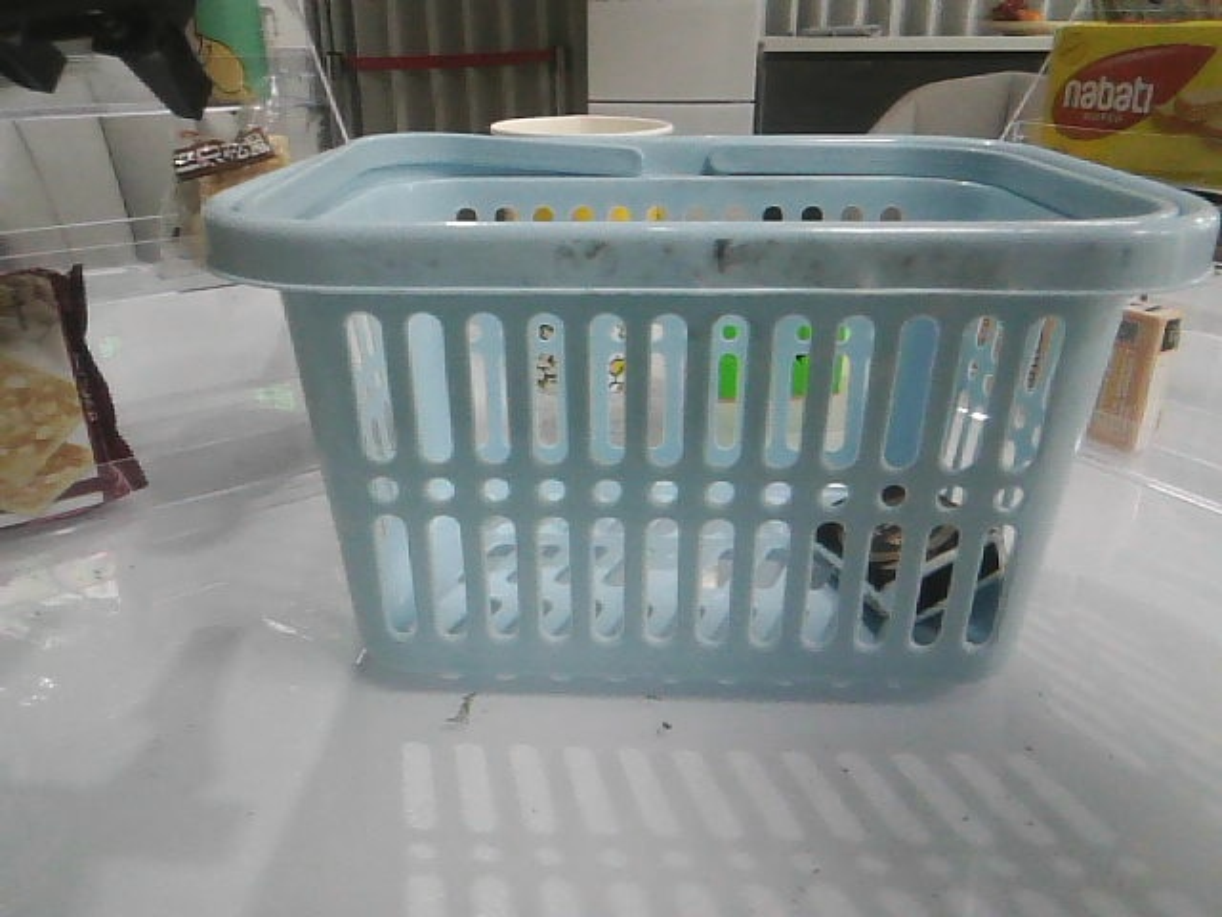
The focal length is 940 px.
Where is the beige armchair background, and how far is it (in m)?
(988, 107), 1.628 m
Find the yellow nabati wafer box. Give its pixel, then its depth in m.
(1148, 98), 0.585 m
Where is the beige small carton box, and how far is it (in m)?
(1154, 333), 0.523 m
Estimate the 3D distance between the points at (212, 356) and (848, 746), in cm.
59.3
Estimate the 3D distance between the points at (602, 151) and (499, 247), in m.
0.223
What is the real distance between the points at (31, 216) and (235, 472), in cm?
116.9
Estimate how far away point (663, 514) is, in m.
0.320
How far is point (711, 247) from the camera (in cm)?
25.9
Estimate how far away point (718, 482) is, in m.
0.313
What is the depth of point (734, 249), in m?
0.259
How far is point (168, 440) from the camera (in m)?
0.585
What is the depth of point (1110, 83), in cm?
60.2
